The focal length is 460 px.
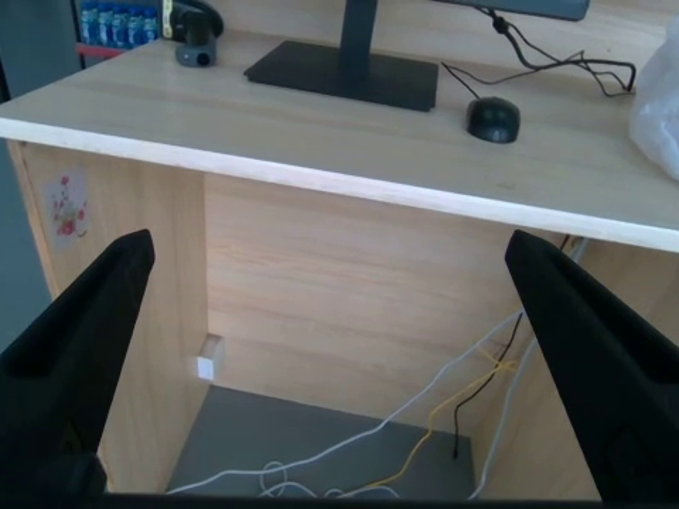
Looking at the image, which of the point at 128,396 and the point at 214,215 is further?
the point at 214,215

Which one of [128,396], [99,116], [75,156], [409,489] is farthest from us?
[409,489]

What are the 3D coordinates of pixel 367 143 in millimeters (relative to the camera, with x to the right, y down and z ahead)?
(24, -101, 425)

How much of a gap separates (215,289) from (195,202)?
0.795 feet

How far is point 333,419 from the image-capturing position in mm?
1151

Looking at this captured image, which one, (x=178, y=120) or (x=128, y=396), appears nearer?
(x=178, y=120)

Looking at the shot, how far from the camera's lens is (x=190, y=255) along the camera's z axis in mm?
858

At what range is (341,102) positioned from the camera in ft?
1.634

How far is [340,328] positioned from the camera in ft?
3.405

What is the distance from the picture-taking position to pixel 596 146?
0.493 meters

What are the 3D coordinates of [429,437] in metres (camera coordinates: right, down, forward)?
(0.220, 0.457, 1.151)

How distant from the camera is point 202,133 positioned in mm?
400

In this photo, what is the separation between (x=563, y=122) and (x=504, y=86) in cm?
11.2

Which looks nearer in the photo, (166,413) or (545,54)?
(545,54)

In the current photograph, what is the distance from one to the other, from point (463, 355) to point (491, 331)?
0.306ft

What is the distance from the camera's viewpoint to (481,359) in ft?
3.425

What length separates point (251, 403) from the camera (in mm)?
1154

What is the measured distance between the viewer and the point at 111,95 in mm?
444

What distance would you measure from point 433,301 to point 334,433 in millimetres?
437

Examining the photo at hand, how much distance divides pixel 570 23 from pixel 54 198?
770 mm

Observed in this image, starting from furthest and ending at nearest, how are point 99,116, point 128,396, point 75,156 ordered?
point 128,396 > point 75,156 > point 99,116

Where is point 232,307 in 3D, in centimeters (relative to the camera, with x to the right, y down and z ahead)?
(-24.8, 12.3, 103.2)

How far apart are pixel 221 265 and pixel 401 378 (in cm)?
50.8
